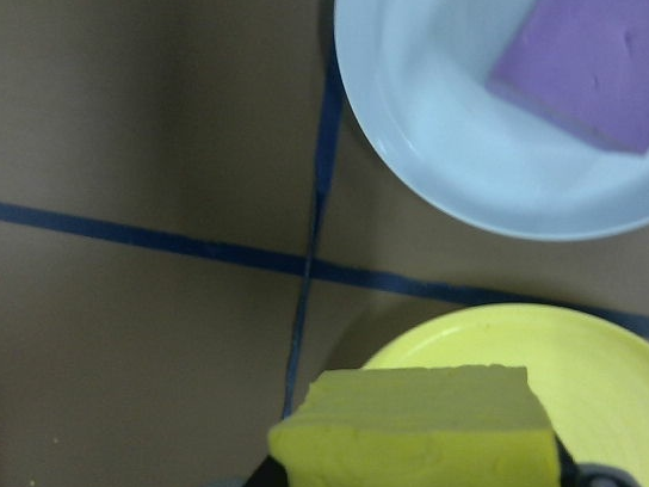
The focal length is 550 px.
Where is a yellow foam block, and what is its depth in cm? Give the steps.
Pixel: (410, 444)
Edge pixels: (270, 443), (554, 443)
Size in pixels = 554 - 270 = 284 px
True size ≈ 6.1 cm
Depth = focal length * true size / size in pixels = 550 * 6.1 / 284 = 11.8 cm
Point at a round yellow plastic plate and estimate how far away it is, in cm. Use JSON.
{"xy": [628, 411], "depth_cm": 26.4}
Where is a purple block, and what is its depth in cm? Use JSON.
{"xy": [606, 53], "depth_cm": 19.7}
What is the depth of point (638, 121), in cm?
19.9
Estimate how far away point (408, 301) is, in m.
0.270
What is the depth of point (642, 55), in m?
0.195
